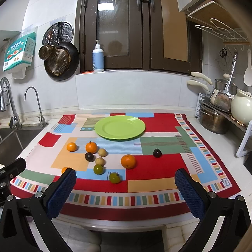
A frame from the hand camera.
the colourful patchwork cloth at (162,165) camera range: 330 millimetres.
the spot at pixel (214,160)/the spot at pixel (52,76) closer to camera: The spot at pixel (214,160).
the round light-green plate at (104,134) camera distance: 465 millimetres.
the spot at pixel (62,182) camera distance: 77 millimetres.
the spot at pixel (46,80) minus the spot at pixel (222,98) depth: 146 millimetres.
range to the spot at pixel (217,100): 450 millimetres.
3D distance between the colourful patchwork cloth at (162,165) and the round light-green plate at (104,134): 250 millimetres.
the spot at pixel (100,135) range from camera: 448 millimetres.
